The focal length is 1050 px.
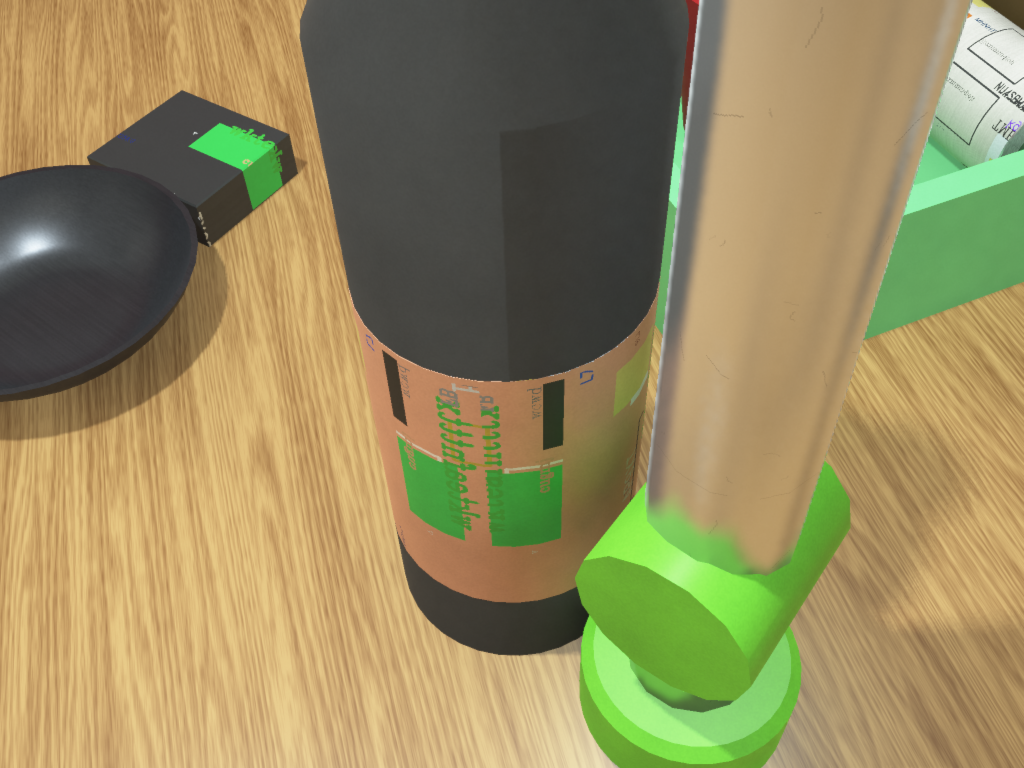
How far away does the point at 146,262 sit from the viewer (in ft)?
1.693

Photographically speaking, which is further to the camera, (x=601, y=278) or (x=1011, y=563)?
(x=1011, y=563)

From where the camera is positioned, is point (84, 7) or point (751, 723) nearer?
point (751, 723)

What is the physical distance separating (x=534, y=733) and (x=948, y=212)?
270 mm

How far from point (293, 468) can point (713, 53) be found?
1.027ft

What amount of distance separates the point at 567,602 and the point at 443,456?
0.094 metres

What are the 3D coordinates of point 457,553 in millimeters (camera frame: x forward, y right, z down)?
(340, -18, 55)

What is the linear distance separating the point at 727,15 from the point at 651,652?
0.622ft

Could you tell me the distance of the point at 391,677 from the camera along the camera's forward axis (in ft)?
1.256

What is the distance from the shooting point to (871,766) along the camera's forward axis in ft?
1.175

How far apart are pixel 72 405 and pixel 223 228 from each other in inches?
4.83

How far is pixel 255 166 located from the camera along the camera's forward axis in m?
0.541

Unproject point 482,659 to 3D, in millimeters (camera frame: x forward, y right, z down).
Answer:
(387, -11, 101)

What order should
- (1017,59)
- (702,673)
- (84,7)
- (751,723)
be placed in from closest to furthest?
(702,673) < (751,723) < (1017,59) < (84,7)

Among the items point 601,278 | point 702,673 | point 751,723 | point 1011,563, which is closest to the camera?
point 601,278

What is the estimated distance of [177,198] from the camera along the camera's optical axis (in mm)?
506

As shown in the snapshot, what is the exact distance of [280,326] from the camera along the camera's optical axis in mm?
499

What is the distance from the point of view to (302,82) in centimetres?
63.0

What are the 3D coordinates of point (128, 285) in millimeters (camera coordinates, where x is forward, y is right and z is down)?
(514, -187, -48)

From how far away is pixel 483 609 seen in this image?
1.192ft

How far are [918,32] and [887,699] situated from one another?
282 millimetres

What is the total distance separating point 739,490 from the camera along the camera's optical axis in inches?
9.58
